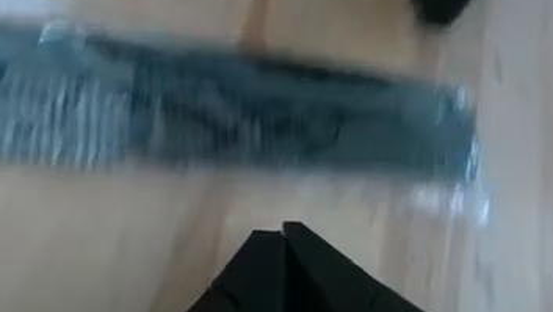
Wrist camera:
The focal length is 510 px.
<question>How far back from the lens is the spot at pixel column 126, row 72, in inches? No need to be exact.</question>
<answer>4 in</answer>
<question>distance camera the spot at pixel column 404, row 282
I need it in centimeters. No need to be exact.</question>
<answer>11 cm</answer>
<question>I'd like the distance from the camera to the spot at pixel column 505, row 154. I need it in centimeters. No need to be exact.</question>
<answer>13 cm</answer>
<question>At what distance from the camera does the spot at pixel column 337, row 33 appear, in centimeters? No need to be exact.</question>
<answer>13 cm</answer>
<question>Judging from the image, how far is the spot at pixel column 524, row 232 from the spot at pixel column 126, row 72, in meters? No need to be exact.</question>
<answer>0.10 m</answer>
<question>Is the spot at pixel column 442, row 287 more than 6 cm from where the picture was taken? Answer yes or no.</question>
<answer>yes</answer>
